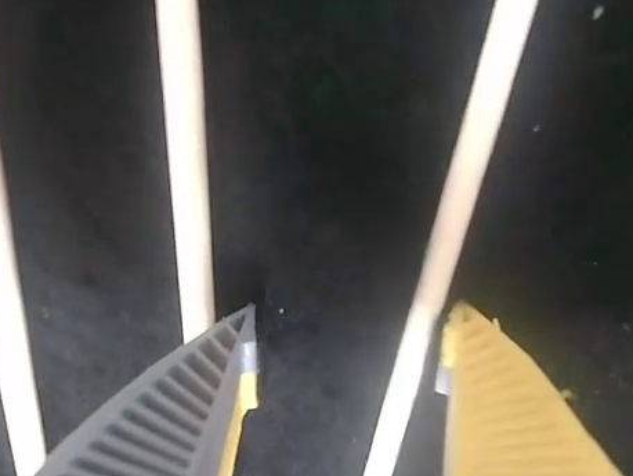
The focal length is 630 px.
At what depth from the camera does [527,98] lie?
0.368ft

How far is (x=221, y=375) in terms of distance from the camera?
0.11 metres

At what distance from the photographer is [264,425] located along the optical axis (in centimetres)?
15.3

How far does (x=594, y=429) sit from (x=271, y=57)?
4.49 inches

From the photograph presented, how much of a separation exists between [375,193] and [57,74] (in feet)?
0.20

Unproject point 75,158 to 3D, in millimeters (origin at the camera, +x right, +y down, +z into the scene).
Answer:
(-46, -15, 122)

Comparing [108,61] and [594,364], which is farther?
[594,364]

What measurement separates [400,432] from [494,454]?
6.6 centimetres

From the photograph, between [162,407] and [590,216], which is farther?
[590,216]

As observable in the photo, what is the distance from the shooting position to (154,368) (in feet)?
0.34

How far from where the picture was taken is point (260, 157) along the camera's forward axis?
0.393ft

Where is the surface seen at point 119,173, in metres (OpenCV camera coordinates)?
(-0.038, -0.012, 0.123)

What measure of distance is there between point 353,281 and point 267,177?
2.9 cm

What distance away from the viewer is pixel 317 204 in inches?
4.88

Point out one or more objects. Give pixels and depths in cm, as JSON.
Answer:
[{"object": "loose chopstick", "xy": [462, 208], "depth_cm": 12.3}]

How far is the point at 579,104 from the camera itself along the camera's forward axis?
112 millimetres

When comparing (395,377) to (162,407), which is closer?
(162,407)

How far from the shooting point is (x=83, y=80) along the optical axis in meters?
0.11
